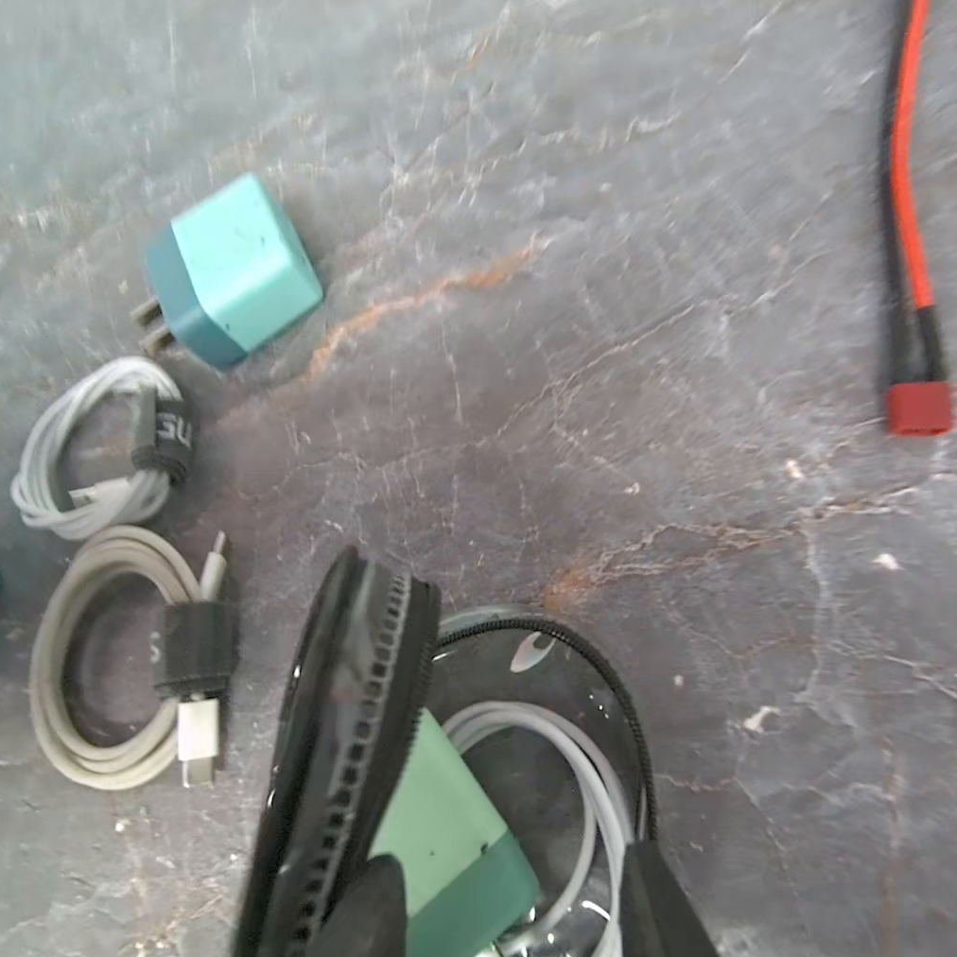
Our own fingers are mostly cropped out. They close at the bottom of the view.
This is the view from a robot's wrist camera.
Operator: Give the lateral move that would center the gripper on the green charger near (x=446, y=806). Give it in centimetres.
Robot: It comes to 1.3cm to the left.
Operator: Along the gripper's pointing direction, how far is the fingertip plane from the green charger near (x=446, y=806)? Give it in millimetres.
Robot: Approx. 35mm.
